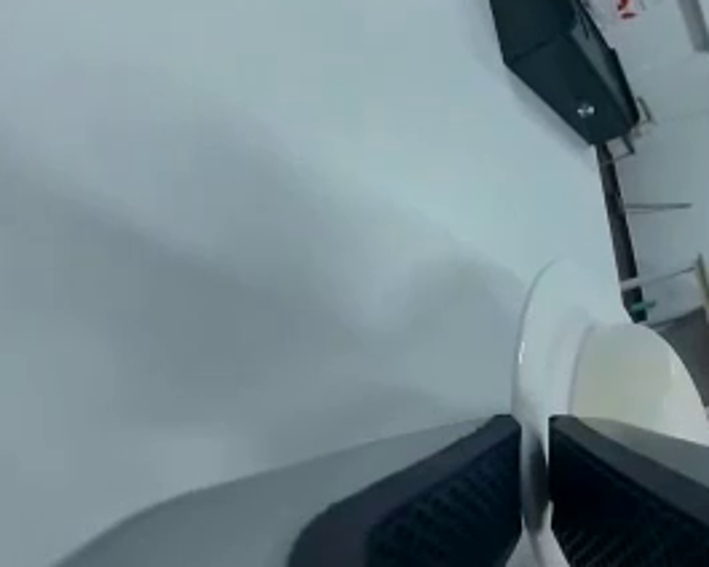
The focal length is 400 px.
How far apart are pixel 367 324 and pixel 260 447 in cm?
5.9

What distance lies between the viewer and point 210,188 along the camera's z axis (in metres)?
0.13

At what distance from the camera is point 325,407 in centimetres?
14.1

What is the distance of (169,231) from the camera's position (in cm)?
12.3

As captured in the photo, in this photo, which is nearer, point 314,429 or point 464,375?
point 314,429

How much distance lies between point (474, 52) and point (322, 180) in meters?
0.21

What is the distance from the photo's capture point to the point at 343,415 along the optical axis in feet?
0.47

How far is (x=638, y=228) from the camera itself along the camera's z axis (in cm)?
301.5

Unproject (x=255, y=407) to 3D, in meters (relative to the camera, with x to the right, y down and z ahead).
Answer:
(-0.030, 0.036, 0.127)

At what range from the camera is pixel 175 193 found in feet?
0.41

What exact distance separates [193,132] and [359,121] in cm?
7.9

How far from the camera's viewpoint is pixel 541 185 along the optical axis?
30.7 cm

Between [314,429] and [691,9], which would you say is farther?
[691,9]

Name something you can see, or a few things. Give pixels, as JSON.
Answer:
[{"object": "food", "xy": [632, 383]}]

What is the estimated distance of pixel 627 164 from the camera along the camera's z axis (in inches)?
128.53

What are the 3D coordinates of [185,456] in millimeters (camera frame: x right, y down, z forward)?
(-46, 45, 111)

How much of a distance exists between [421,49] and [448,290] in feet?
0.51

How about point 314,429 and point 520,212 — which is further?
point 520,212
